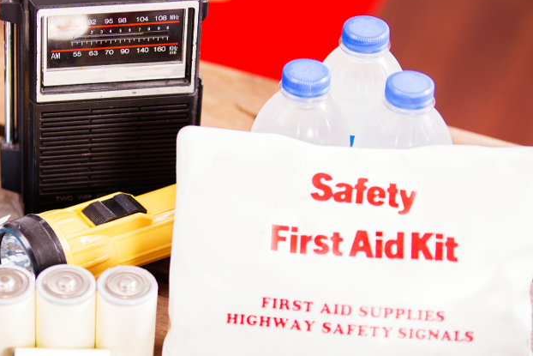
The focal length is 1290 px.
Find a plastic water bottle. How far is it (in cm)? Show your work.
Location: (361, 69)
Opposite edges: (350, 144), (369, 15)
Span in the image = sqrt((369 - 350)^2 + (144 - 15)^2) = 130 px
Real span: about 8.1 cm
Depth = focal length * real span / span in the image = 1290 * 8.1 / 130 = 80.4 cm
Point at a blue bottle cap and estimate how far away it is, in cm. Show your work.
Location: (306, 78)
Opposite edges: (282, 75), (329, 81)
Span in the image = sqrt((329 - 282)^2 + (81 - 75)^2) = 47 px
Real span: about 2.7 cm
Depth = focal length * real span / span in the image = 1290 * 2.7 / 47 = 74.1 cm
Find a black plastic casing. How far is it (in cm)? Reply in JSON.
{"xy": [99, 125], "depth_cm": 82.9}
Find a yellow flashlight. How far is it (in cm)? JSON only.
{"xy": [92, 234], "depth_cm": 78.0}
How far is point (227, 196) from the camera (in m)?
0.739
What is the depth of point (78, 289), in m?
0.731
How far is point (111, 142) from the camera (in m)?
0.839
